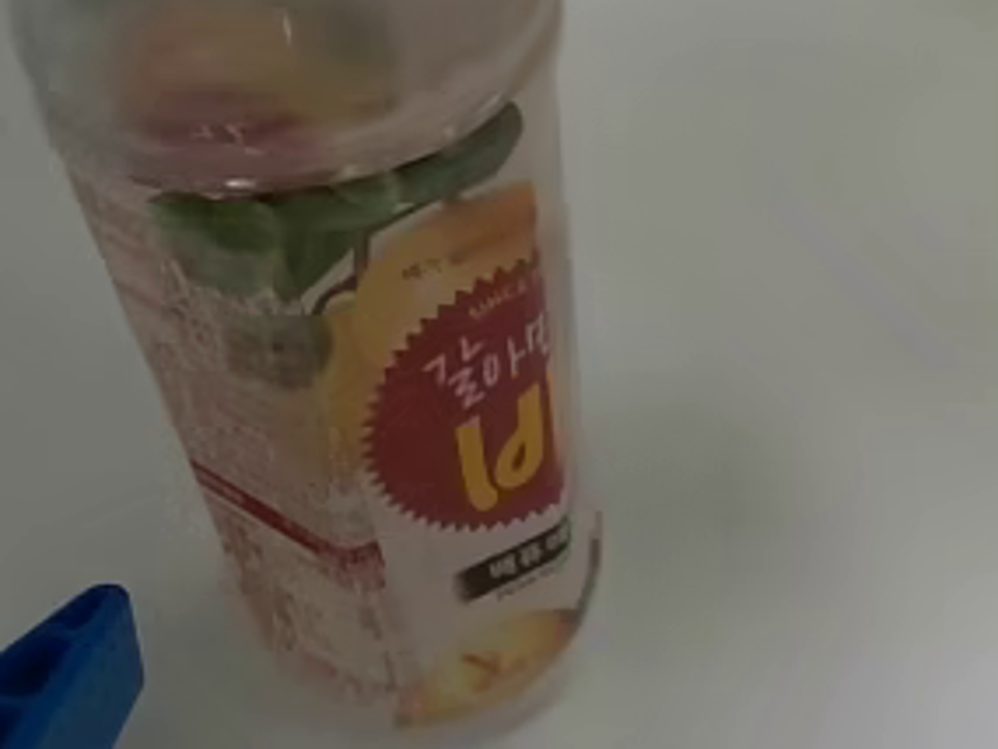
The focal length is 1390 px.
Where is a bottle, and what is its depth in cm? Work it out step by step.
Position in the image: (295, 43)
Opposite edges: (30, 72), (554, 35)
Size in pixels = √((554 − 30)² + (72 − 35)²) = 525 px
Physical size ≈ 6.1 cm
Depth = focal length × physical size ÷ size in pixels = 1390 × 6.1 ÷ 525 = 16.2 cm
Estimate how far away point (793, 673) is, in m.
0.261
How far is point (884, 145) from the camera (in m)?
0.372
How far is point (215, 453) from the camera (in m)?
0.204
